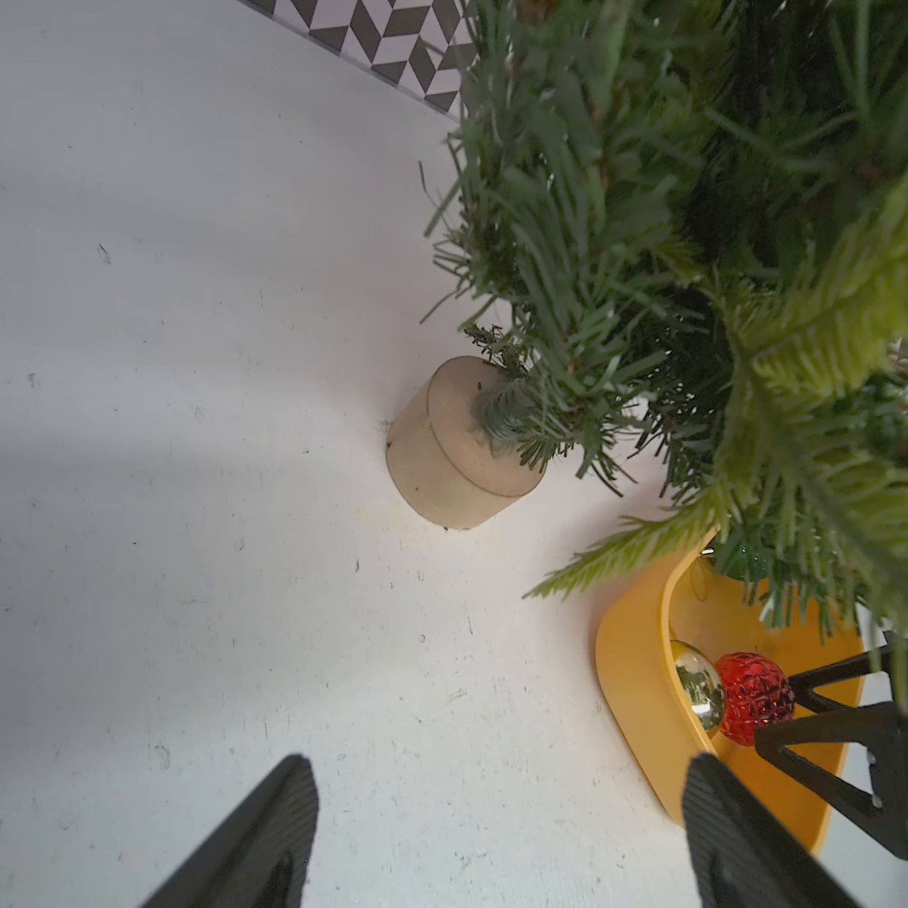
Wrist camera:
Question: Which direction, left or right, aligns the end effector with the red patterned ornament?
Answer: right

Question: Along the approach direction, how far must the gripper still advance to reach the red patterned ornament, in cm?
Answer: approximately 17.1 cm

